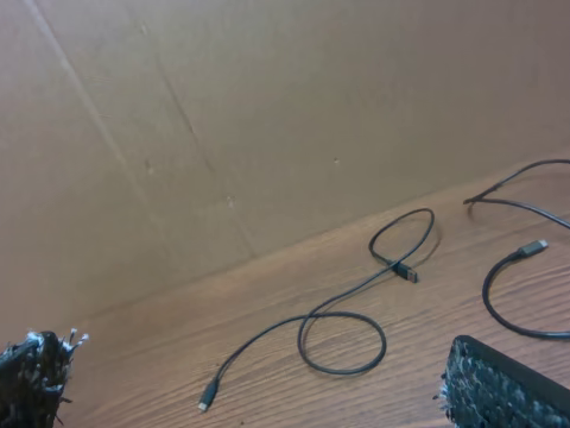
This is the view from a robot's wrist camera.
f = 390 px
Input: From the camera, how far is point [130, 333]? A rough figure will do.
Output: ~65 cm
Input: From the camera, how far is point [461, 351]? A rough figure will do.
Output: ~9 cm
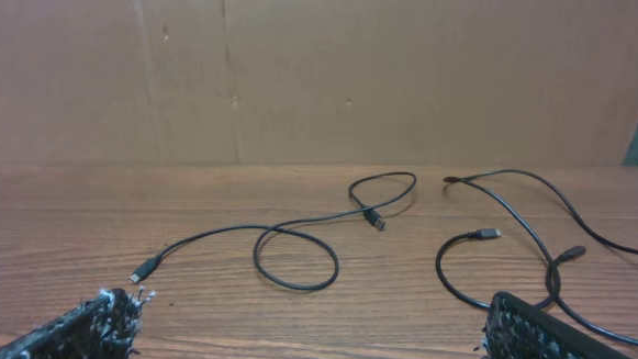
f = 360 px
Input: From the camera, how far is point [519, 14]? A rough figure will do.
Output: ~52 cm
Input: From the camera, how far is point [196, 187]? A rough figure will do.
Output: ~57 cm
